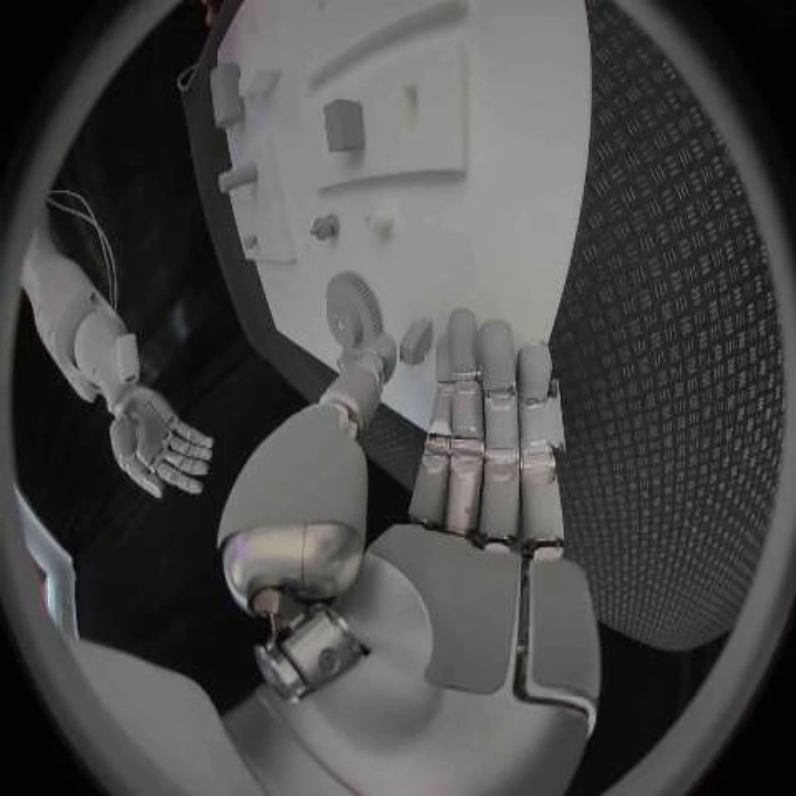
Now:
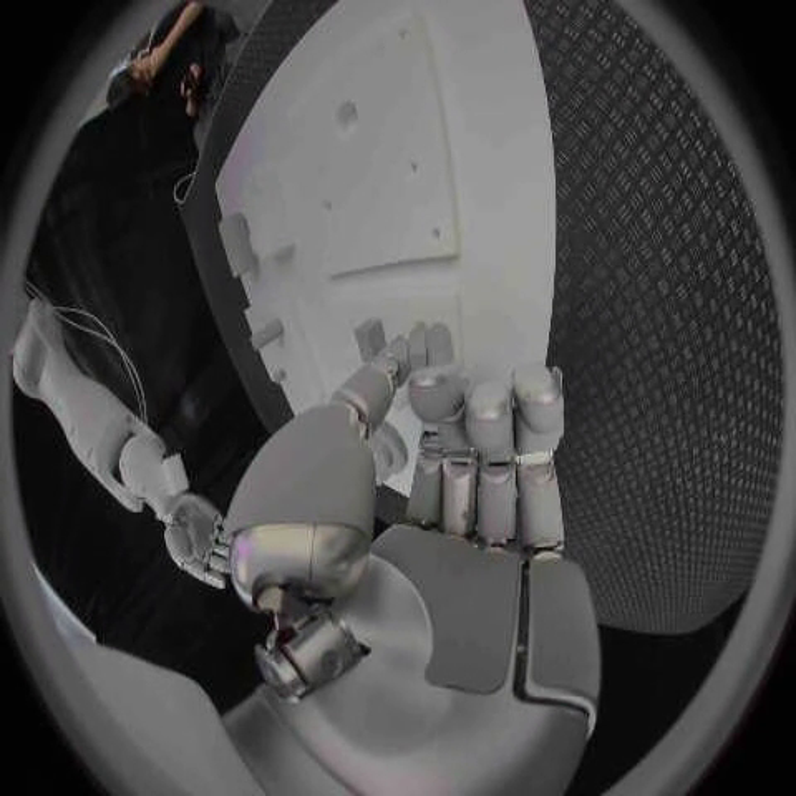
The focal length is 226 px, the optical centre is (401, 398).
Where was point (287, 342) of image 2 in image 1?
[261, 197]
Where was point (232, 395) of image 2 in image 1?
[222, 312]
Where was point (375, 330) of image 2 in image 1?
[351, 113]
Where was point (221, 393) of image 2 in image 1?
[210, 309]
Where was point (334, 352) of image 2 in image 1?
[306, 187]
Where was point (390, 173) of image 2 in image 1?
out of view
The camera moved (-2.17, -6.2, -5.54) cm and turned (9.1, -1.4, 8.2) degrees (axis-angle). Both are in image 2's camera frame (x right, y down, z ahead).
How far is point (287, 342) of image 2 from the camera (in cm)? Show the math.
Same point in image 1: (261, 197)
Lens distortion: too large to triangulate
Depth by eye ≈ 24.3 cm
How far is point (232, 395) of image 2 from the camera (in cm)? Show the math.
Same point in image 1: (222, 312)
Lens distortion: too large to triangulate
Depth by eye ≈ 107.3 cm
